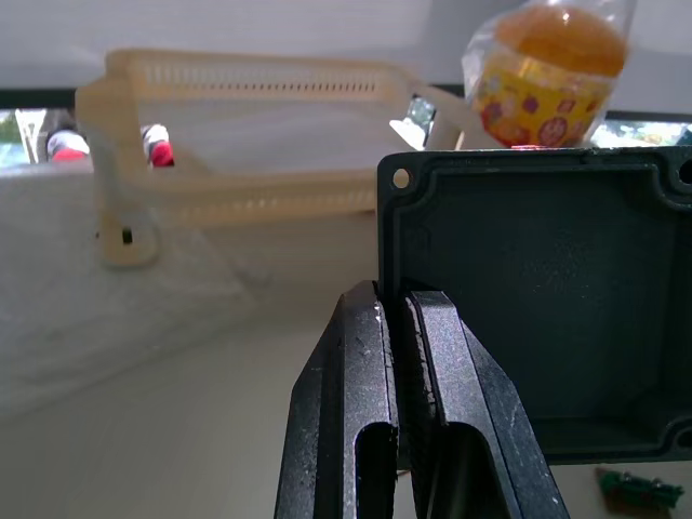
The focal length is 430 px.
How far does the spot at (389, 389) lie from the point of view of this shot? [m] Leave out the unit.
0.063
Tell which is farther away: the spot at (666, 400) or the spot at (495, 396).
spot at (666, 400)
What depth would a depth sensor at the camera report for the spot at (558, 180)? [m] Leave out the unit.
0.100
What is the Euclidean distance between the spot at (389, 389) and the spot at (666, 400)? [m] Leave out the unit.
0.084
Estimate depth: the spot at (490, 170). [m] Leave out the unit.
0.090
